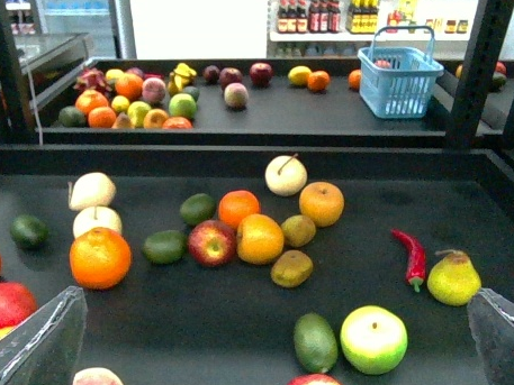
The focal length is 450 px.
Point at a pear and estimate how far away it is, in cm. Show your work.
Location: (453, 277)
Edges: (454, 249), (454, 305)
Size in pixels = 305 - 249 = 56 px
Physical size ≈ 8.5 cm
Depth = focal length · physical size / size in pixels = 450 · 8.5 / 56 = 68.3 cm
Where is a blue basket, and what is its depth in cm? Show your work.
Location: (398, 79)
Edges: (361, 72), (442, 72)
Size in pixels = 442 - 361 = 81 px
Physical size ≈ 27.6 cm
Depth = focal length · physical size / size in pixels = 450 · 27.6 / 81 = 153.3 cm
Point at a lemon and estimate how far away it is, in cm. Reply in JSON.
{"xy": [298, 76], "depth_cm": 189.1}
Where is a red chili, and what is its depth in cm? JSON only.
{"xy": [413, 256], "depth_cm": 76.4}
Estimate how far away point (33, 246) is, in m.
0.79
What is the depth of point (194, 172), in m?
1.06
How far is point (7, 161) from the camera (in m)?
1.04
